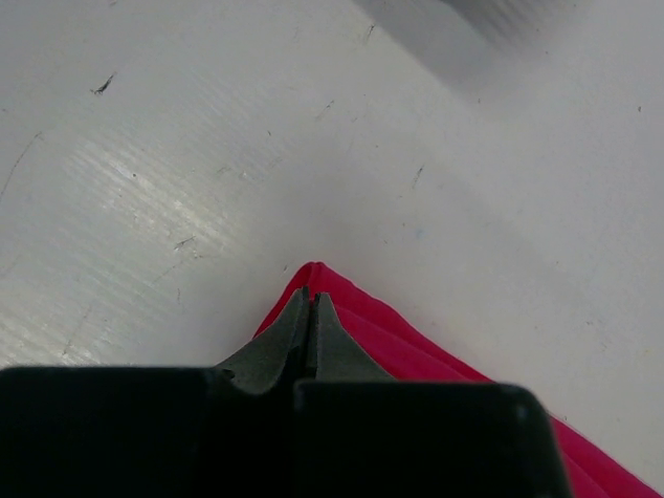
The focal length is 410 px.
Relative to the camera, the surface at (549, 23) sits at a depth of 28 centimeters.
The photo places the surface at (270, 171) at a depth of 21 centimeters.
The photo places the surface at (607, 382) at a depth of 28 centimeters.
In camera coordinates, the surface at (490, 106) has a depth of 26 centimeters.
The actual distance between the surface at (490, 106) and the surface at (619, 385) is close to 21 centimeters.
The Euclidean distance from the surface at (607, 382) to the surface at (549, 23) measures 25 centimeters.
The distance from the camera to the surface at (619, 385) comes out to 29 centimeters.
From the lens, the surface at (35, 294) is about 17 centimeters away.
